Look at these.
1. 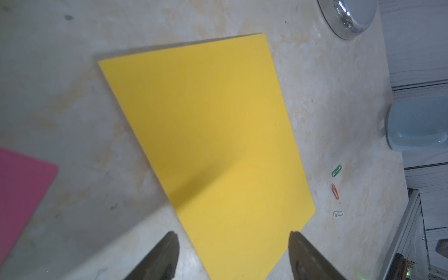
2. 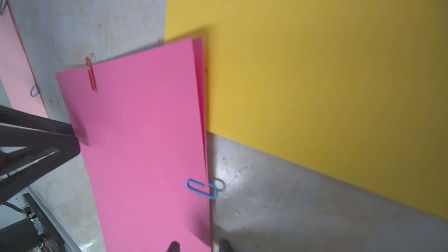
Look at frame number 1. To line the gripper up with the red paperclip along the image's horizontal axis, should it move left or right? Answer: Right.
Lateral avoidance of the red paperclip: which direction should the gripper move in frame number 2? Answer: Right.
